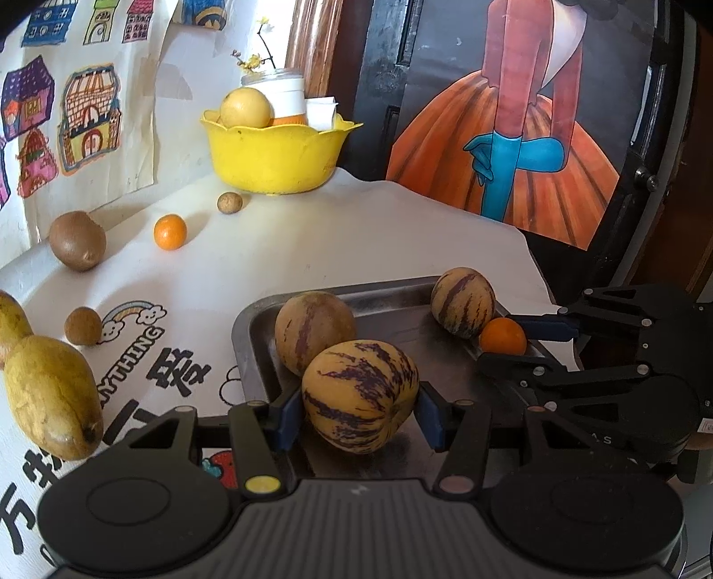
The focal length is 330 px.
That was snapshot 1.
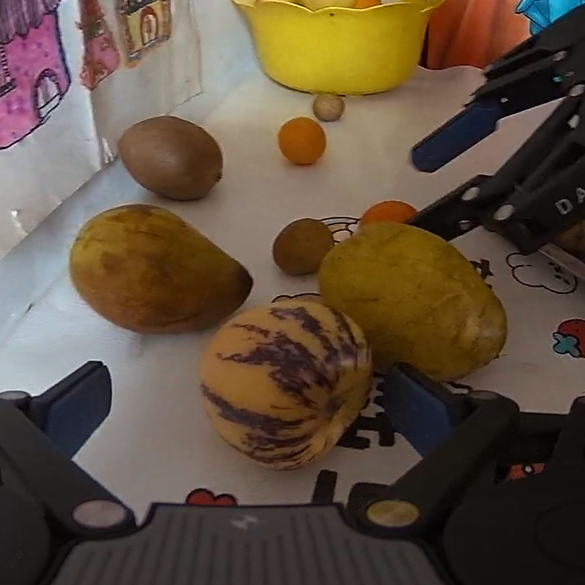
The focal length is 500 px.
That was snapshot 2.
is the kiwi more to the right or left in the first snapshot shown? left
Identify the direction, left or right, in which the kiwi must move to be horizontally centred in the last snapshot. right
